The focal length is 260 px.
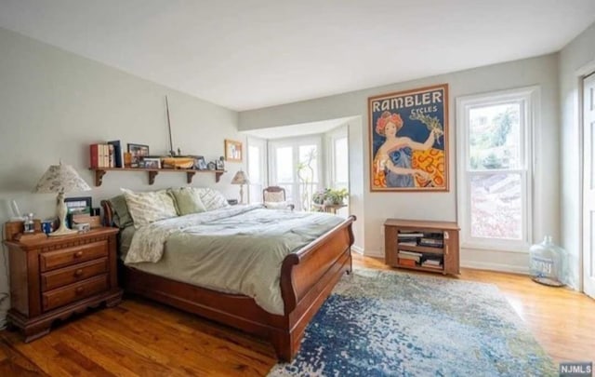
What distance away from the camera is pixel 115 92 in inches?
114

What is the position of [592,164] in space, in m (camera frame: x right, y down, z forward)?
(2.73, -0.22, 2.37)

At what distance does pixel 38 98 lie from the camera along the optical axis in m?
2.31

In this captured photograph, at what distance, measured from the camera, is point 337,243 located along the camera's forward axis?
270cm

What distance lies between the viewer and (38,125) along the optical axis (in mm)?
2309

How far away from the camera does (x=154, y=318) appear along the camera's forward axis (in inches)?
87.6

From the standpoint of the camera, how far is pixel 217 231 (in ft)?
7.22

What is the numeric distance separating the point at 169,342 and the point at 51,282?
109 cm

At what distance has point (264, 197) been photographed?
16.1 ft

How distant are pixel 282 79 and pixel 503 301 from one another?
337cm

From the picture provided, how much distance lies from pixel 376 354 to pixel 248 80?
3205mm

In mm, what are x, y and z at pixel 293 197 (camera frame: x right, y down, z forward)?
(-89, 198, 5449)

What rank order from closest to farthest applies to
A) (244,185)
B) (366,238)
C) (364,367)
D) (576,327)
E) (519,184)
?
(364,367) < (576,327) < (519,184) < (366,238) < (244,185)

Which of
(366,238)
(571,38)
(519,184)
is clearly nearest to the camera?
(571,38)

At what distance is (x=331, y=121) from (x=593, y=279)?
3412 millimetres

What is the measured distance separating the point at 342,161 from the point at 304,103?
1.21m

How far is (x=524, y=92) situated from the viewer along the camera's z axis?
9.70 ft

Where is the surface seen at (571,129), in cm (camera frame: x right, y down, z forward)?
(279, -60, 261)

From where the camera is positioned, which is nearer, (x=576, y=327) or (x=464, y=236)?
(x=576, y=327)

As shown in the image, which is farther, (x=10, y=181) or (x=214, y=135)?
(x=214, y=135)

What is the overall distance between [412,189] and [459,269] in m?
1.12

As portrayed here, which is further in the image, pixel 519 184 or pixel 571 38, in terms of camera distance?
pixel 519 184

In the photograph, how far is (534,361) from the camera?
1589 mm
